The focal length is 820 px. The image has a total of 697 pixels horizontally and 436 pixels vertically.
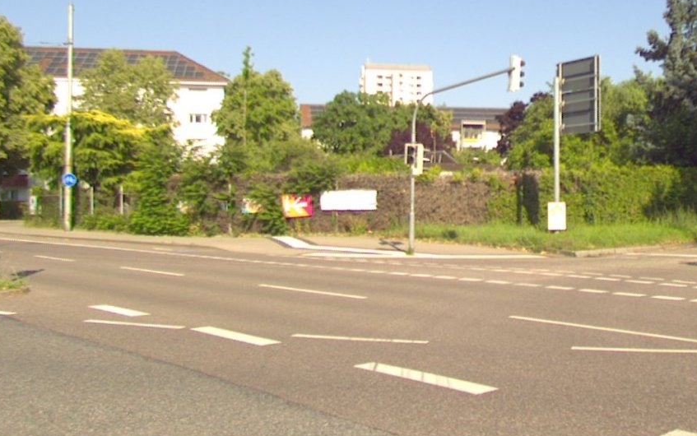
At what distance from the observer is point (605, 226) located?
1142 inches

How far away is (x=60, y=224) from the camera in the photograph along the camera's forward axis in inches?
1758

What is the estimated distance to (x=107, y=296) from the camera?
46.0 feet

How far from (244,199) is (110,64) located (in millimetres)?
46464

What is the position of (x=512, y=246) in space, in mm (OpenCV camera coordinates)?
(5160, 871, 25375)

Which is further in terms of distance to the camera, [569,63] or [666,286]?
[569,63]

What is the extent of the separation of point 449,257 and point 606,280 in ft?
28.6

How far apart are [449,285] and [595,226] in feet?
53.8

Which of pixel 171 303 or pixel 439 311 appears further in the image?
pixel 171 303

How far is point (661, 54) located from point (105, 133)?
28.1 metres

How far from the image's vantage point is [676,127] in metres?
33.5

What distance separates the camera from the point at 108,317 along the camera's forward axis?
11090 mm

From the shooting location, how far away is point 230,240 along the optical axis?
110 ft

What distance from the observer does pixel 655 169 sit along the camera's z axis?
1345 inches

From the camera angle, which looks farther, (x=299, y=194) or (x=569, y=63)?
(x=299, y=194)

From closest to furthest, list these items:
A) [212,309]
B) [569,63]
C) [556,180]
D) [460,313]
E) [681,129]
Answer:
[460,313] < [212,309] < [569,63] < [556,180] < [681,129]

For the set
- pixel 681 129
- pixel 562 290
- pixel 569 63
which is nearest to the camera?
pixel 562 290

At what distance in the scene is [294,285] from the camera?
15.3 meters

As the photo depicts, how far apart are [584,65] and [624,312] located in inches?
657

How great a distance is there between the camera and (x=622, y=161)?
38392 mm

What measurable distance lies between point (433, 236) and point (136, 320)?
18.5 meters

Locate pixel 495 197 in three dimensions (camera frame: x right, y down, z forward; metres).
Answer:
(5.55, -0.73, 30.32)

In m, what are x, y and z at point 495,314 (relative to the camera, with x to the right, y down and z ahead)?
(1.92, 1.21, 10.50)
